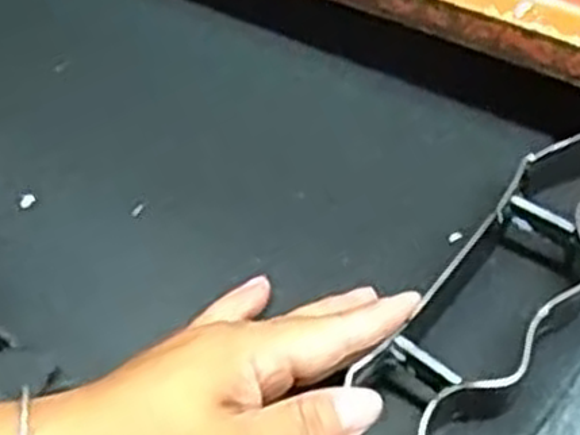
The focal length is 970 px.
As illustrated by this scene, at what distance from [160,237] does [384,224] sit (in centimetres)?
10.6

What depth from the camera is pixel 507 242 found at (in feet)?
1.43

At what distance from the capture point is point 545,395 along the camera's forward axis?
1.302ft

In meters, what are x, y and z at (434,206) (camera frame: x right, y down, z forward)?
(0.067, -0.005, 0.453)

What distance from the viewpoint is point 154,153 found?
1.610 feet

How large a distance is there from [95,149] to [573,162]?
0.23 m

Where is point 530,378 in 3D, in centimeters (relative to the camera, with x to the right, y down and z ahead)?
(9.8, 6.6, 39.9)

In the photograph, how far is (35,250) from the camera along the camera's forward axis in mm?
457

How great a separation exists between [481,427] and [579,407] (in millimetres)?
53

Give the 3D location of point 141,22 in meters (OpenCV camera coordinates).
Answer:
(-0.083, -0.108, 0.536)

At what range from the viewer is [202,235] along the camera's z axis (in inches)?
17.99

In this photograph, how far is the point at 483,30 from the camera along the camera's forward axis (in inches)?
17.28

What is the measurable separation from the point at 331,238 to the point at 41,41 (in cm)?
21.0

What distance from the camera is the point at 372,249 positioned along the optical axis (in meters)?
0.45

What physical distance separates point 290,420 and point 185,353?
44mm

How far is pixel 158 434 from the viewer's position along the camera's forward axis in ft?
1.06

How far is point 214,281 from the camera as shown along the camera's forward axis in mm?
436
